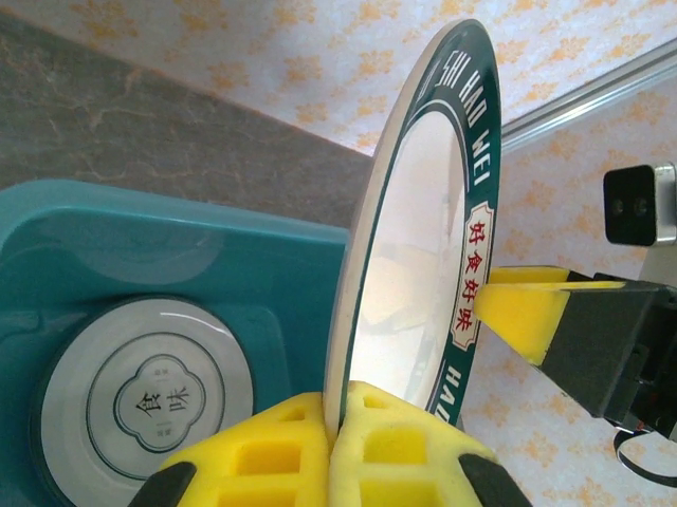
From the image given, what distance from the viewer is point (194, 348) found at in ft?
1.26

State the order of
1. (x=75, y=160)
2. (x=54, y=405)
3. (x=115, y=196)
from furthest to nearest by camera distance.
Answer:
1. (x=75, y=160)
2. (x=54, y=405)
3. (x=115, y=196)

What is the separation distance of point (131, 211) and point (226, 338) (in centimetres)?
21.1

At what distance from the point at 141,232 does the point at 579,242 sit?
0.69 metres

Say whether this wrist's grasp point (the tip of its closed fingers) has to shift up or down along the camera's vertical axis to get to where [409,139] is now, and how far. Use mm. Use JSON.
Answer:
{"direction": "up", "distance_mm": 72}

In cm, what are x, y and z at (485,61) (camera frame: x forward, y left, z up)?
(14.7, -5.4, 6.9)

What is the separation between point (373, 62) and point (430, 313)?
449 mm

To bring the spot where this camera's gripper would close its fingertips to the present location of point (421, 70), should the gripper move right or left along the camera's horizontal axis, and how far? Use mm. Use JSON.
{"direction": "right", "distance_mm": 19}

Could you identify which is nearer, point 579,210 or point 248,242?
point 248,242

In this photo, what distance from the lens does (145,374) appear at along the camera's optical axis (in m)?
0.35

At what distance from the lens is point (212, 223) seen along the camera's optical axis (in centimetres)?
25.0

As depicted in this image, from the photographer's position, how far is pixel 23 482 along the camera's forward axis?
11.33 inches

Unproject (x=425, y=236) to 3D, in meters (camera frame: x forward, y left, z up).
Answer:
(0.172, -0.038, 0.008)

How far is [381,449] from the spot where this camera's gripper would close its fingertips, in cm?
2.3

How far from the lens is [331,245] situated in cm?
33.3

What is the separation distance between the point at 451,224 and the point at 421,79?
0.11 meters

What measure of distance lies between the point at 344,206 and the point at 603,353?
1.706ft

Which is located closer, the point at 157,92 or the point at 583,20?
the point at 157,92

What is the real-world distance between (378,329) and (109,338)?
0.893 feet

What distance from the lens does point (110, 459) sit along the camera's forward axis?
1.013 ft

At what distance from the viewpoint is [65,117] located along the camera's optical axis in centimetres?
38.7

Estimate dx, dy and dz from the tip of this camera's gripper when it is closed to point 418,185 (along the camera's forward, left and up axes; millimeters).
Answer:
(62, -30, 60)

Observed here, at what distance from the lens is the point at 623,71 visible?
0.64 metres

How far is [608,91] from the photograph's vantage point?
0.65 meters

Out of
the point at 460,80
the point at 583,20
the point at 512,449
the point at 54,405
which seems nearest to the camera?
the point at 460,80

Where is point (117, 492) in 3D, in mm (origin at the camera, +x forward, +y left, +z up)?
(305, 160, -177)

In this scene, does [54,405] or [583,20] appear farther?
[583,20]
